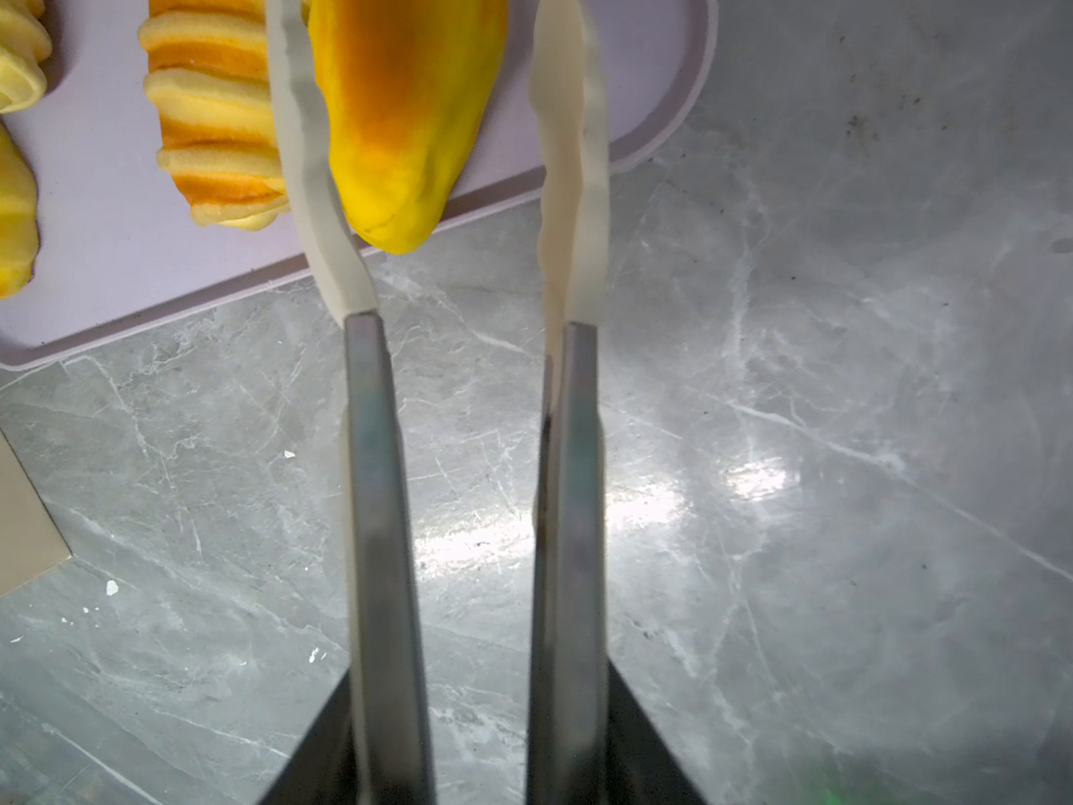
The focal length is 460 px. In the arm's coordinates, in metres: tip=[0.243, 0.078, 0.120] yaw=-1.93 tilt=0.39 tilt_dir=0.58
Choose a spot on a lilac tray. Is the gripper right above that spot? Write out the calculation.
Lilac tray: pixel (134, 267)
Going straight down, the gripper lands at: (554, 462)
Offset right in the picture ≈ -0.208 m
Offset up in the picture ≈ 0.078 m
Picture right, in the arm's axes = (cos(yaw), sin(yaw)) = (cos(-1.93), sin(-1.93)) = (-0.352, -0.936)
Picture up, in the arm's axes = (-sin(yaw), cos(yaw)) = (0.936, -0.352)
Move = offset right × picture right + offset up × picture up = -0.208 × (-0.352, -0.936) + 0.078 × (0.936, -0.352) = (0.146, 0.167) m
New position = tip + move = (0.243, 0.078) + (0.146, 0.167) = (0.389, 0.245) m
Length of the move = √(0.146² + 0.167²) = 0.222 m
Lined up (within 0.02 m)? 0.222 ≥ 0.02, so no
